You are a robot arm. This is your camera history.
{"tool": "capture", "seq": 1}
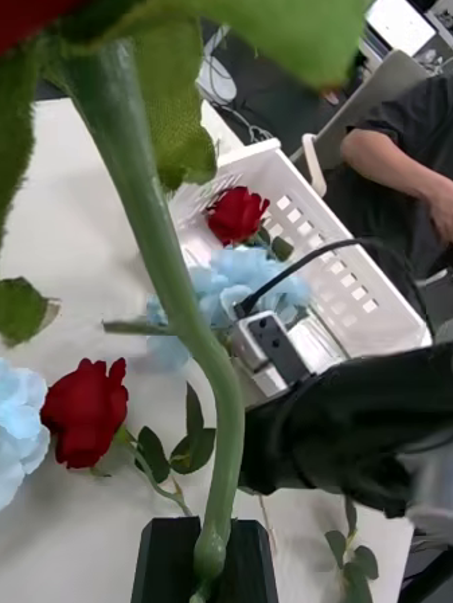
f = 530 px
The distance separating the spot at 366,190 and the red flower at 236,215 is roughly 47.6 cm.
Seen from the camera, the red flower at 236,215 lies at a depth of 70.1 cm.
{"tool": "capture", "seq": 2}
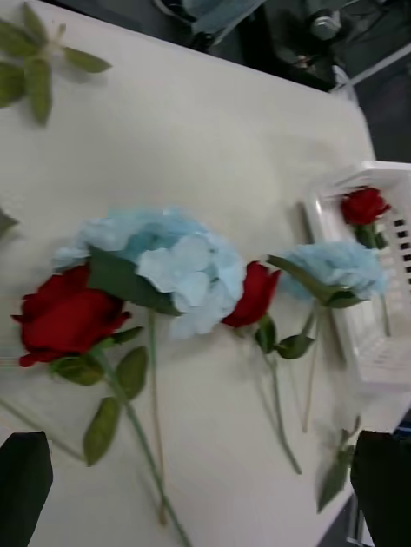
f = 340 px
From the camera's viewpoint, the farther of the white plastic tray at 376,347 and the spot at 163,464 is the white plastic tray at 376,347.
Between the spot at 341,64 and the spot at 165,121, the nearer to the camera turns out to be the spot at 165,121.
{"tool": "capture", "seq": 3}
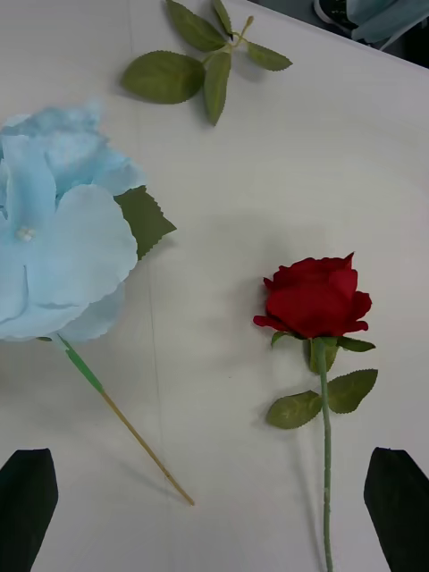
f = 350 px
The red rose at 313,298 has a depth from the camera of 25.9 cm.
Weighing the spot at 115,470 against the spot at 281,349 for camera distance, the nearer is the spot at 115,470.
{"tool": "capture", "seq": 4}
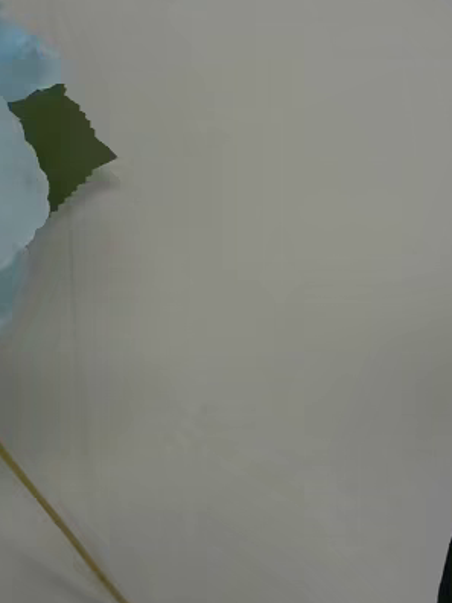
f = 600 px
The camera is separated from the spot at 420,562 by 36.6 cm.
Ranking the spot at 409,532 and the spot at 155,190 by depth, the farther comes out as the spot at 409,532.
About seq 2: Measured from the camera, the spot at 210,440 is 38.8 cm away.
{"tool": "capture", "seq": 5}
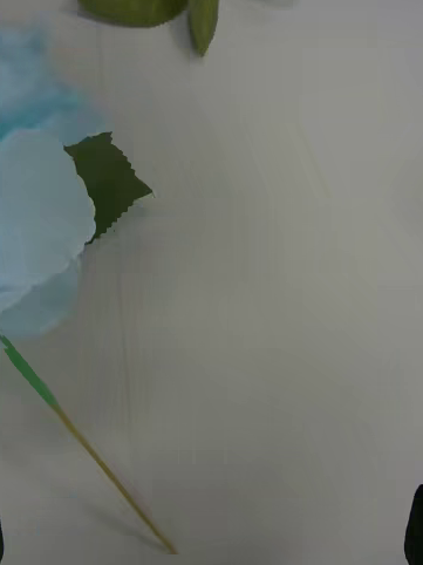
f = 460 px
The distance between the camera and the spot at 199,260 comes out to 28.7 cm.
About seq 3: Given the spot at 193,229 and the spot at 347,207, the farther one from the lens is the spot at 347,207.
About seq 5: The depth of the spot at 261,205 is 31.1 cm.
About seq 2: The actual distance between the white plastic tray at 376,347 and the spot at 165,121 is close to 56.5 cm.
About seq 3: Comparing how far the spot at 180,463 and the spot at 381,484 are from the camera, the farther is the spot at 180,463.
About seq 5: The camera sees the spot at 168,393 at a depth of 27.3 cm.
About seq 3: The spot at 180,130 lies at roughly 28.5 cm from the camera.
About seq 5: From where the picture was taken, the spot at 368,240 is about 35.5 cm away.
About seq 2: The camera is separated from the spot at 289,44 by 186.1 cm.
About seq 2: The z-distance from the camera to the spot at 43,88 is 31.5 cm.
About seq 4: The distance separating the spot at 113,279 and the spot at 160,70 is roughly 10.5 cm.
